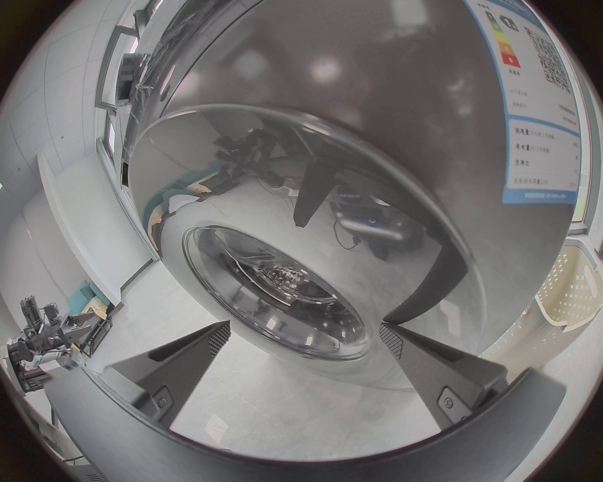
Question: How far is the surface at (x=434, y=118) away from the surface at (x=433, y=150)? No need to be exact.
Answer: Between the surface at (x=434, y=118) and the surface at (x=433, y=150), the distance is 1 centimeter.

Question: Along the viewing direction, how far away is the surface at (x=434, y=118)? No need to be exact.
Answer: Relative to the camera, the surface at (x=434, y=118) sits at a depth of 4 centimeters.

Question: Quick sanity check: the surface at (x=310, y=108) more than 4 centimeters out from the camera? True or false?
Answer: true

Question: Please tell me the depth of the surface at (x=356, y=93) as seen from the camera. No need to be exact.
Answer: The surface at (x=356, y=93) appears at a camera distance of 4 centimeters.

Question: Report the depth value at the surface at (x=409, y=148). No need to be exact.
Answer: From the viewpoint of this photo, the surface at (x=409, y=148) is 5 centimeters away.

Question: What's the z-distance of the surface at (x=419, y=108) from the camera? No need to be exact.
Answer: Along the camera's viewing axis, the surface at (x=419, y=108) is 4 centimeters out.

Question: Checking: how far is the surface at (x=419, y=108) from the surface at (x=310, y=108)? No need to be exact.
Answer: Straight-line distance, the surface at (x=419, y=108) to the surface at (x=310, y=108): 4 centimeters.

